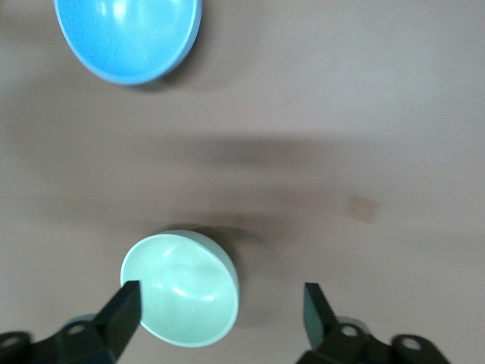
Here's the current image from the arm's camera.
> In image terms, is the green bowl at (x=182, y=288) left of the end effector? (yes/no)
Yes
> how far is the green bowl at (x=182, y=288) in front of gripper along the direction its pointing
17.9 cm
